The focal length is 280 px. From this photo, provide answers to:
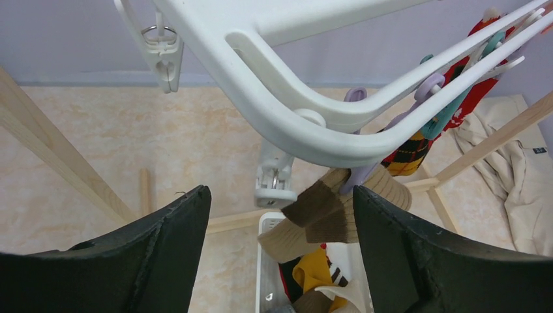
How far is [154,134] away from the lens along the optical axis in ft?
1.968

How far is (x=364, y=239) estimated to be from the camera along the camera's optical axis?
0.128 meters

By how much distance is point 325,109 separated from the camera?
10.5 cm

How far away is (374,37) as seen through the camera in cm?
66.9

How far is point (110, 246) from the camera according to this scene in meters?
0.071

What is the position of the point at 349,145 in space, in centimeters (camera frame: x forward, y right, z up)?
(9.9, 2.4, 0.4)

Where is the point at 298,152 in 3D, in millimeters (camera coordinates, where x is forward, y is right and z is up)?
(99, 6, 2)

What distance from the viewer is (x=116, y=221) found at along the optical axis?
353mm

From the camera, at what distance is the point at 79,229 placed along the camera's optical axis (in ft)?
1.593

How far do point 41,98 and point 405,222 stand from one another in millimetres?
770

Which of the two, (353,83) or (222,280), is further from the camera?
(353,83)

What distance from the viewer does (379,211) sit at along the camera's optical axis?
109 millimetres

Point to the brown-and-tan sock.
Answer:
(326, 214)

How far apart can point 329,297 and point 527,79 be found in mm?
727

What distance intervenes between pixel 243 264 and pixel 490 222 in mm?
544

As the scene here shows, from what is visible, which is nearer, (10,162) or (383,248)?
(383,248)

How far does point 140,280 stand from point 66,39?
69.4 centimetres

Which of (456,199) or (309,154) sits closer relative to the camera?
(309,154)
